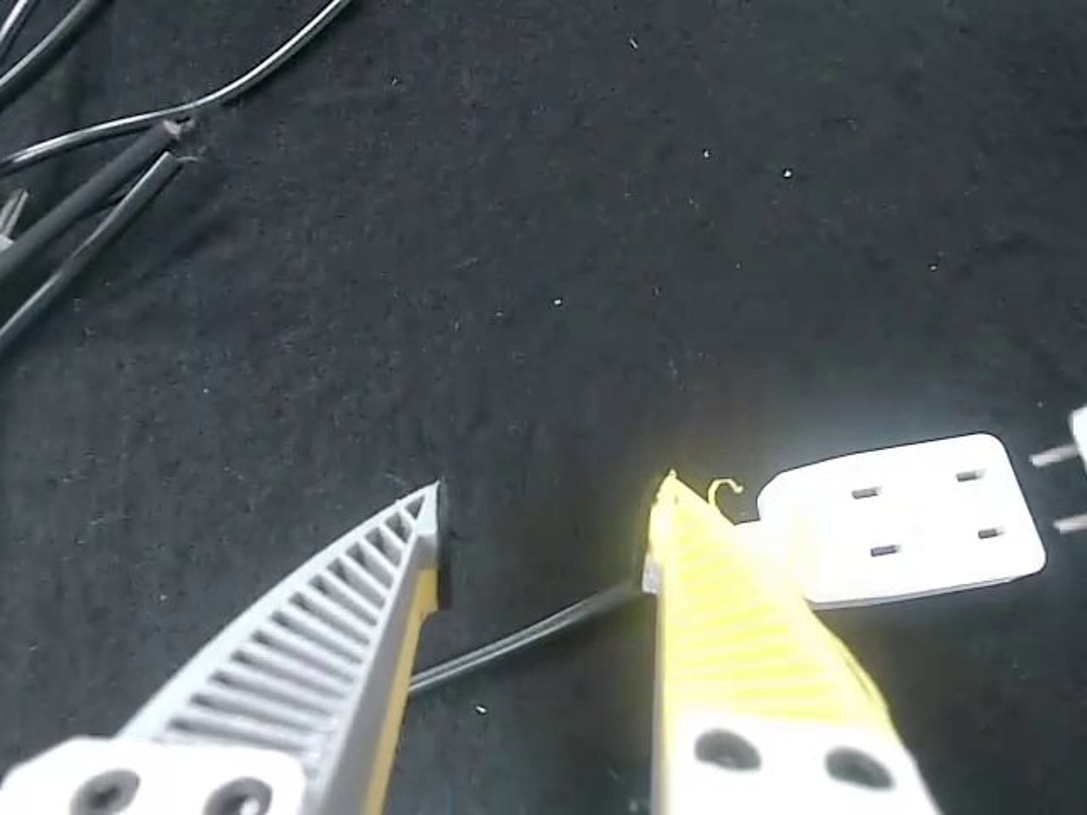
The white socket block — how wide is it in reality in metres? No need to be exact. Just the number.
0.03

distance from camera to the white socket block in metres? No need to be exact. Just the number.
0.16

Determine the length of the white socket block. Report lengths in metres. No need to be exact. Just the number.
0.05

